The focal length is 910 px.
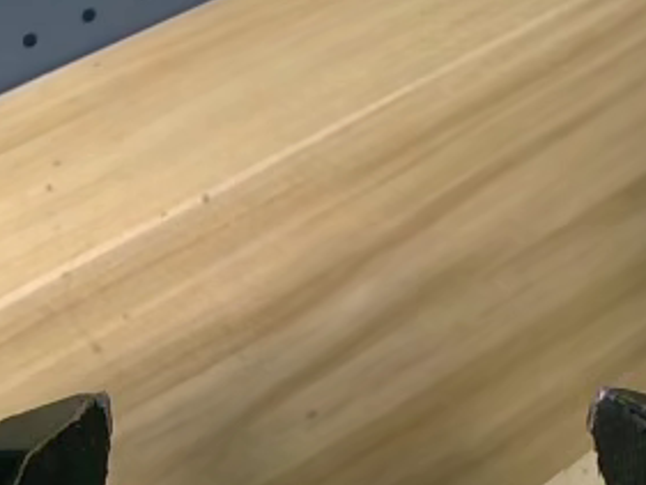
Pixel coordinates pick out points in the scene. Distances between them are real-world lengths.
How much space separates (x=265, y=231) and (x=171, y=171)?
0.043 m

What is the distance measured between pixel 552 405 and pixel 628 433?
0.132 m

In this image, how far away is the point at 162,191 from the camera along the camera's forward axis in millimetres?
291

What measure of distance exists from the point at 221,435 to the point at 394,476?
4.4cm

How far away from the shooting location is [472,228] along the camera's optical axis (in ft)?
0.899

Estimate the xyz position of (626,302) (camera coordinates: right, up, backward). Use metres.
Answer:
(0.082, -0.017, -0.252)

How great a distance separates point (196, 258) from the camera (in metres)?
0.269

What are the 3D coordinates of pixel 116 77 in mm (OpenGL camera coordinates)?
(-76, 60, -339)

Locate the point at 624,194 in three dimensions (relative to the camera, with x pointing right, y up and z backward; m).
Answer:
(0.090, 0.014, -0.282)

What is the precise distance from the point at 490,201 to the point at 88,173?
129 millimetres

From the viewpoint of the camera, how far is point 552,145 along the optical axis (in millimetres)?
299

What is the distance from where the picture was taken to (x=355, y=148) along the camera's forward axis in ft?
0.991

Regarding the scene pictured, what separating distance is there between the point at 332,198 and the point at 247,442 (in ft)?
0.299

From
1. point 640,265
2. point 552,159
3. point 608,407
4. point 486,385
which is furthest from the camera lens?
point 552,159

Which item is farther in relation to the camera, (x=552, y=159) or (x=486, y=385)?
(x=552, y=159)

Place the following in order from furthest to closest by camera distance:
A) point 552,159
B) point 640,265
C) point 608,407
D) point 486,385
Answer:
point 552,159, point 640,265, point 486,385, point 608,407

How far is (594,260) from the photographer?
263 millimetres

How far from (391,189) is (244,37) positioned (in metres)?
0.103

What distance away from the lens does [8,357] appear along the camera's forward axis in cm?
24.4

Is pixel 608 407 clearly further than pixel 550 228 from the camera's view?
No

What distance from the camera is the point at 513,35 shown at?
345mm

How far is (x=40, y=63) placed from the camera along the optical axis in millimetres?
347
